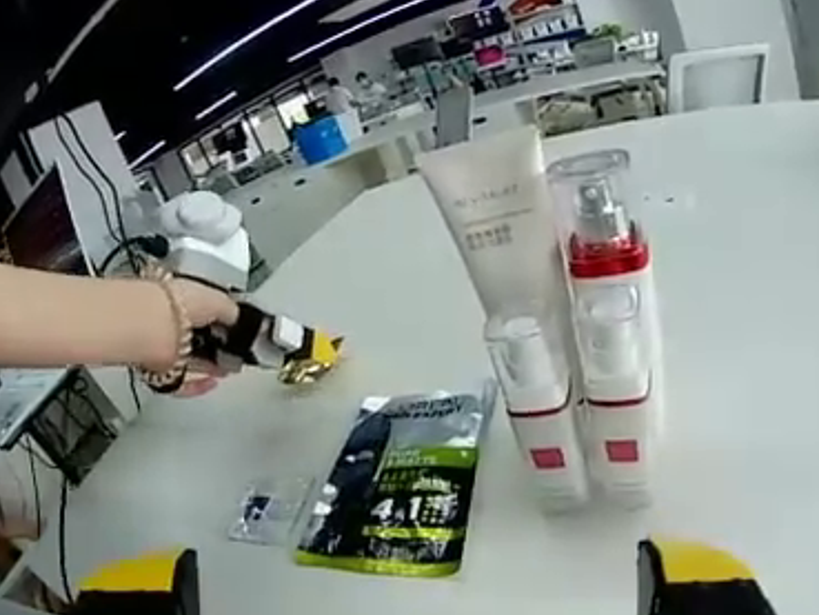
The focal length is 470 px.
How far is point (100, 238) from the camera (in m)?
3.474
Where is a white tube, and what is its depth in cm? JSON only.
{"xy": [489, 180], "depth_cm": 20.2}
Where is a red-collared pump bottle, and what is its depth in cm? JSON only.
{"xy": [591, 189], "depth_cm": 18.3}
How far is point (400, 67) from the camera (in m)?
4.895
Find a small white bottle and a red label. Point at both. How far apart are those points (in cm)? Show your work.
Small white bottle: at (522, 340), depth: about 18.0 cm
Red label: at (622, 451), depth: about 19.2 cm
Offset across the image: about 7.1 cm
Depth offset = 19.2 - 18.0 = 1.2 cm
Straight-line distance = sqrt(offset across the image^2 + depth offset^2) = sqrt(7.1^2 + 1.2^2) = 7.2 cm
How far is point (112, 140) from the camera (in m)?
3.748
